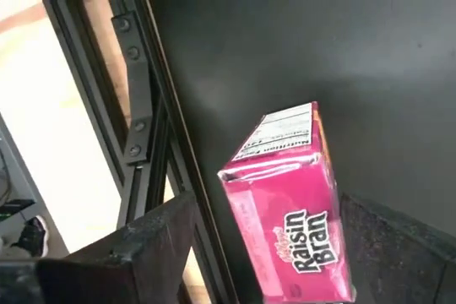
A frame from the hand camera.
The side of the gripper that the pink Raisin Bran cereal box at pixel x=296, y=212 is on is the right.
